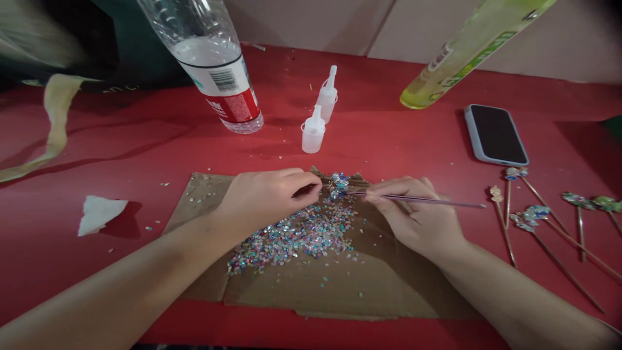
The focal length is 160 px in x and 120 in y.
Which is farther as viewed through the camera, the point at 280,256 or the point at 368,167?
the point at 368,167

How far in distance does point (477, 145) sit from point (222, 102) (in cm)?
40.6

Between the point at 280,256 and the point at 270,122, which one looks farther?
the point at 270,122

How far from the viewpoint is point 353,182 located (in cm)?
22.2

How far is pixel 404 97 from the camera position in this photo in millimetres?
298

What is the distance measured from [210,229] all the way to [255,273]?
86 millimetres

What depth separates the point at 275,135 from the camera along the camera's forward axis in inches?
10.39

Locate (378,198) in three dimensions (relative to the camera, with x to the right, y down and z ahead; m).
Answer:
(0.073, 0.029, 0.155)

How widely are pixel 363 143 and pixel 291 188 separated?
6.87 inches

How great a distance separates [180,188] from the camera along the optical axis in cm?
21.2

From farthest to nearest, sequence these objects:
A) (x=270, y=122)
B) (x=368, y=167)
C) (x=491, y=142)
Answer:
(x=491, y=142)
(x=270, y=122)
(x=368, y=167)

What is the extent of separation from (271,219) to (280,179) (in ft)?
0.190

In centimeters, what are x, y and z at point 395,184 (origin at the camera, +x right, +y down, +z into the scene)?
(8.3, 1.0, 14.4)

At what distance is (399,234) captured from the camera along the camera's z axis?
0.493 ft

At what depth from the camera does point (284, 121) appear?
28.0cm

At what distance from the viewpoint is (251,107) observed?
0.210m

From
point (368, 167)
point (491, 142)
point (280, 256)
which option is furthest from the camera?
point (491, 142)

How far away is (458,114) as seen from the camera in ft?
1.020

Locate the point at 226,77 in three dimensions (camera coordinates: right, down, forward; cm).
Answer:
(-8.0, -13.2, 15.5)

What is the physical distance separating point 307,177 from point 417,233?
0.123 m

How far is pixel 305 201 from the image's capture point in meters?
0.177

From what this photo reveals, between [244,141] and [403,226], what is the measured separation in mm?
260

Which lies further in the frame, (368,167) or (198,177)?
(368,167)
